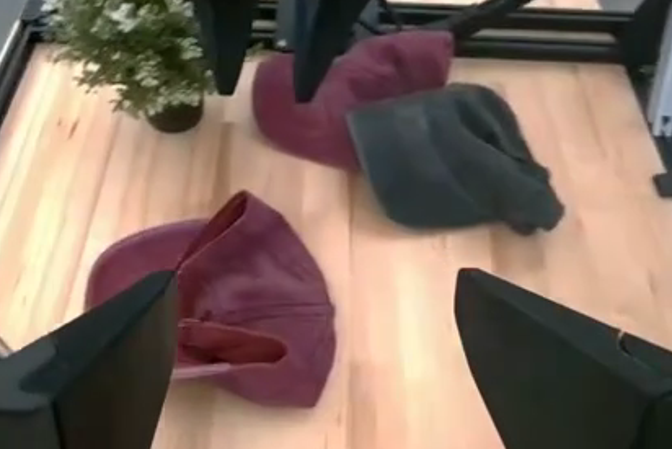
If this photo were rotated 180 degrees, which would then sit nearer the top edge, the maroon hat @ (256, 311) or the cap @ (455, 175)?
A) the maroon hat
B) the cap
A) the maroon hat
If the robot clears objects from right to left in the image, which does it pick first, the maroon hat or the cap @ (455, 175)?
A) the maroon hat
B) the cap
B) the cap
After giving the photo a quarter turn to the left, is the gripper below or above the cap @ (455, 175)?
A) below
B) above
A) below
